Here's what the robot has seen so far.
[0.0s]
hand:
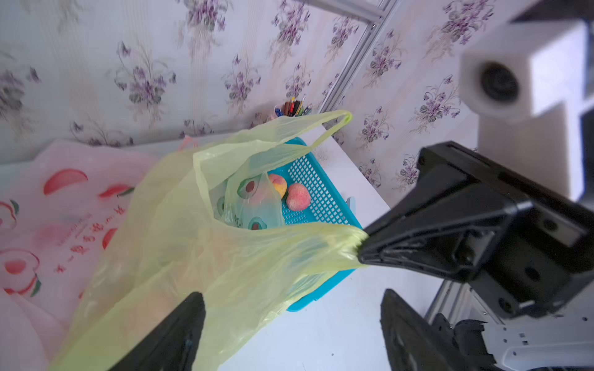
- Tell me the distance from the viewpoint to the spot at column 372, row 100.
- About 796 millimetres
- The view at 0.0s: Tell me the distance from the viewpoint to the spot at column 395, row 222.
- About 129 millimetres
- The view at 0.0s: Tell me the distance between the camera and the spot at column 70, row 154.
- About 428 millimetres
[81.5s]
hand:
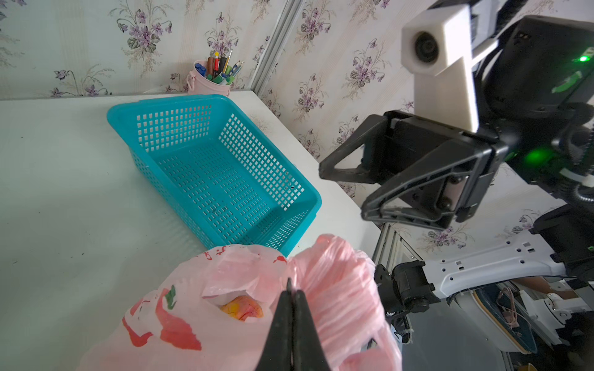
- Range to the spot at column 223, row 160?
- About 524 millimetres
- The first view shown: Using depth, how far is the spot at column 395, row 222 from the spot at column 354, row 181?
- About 657 millimetres
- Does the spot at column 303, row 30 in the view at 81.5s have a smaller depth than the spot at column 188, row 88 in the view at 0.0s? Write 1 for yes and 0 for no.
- 0
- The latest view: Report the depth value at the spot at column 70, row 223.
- About 299 millimetres
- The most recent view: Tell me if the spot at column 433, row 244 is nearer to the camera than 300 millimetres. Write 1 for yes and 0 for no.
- 0
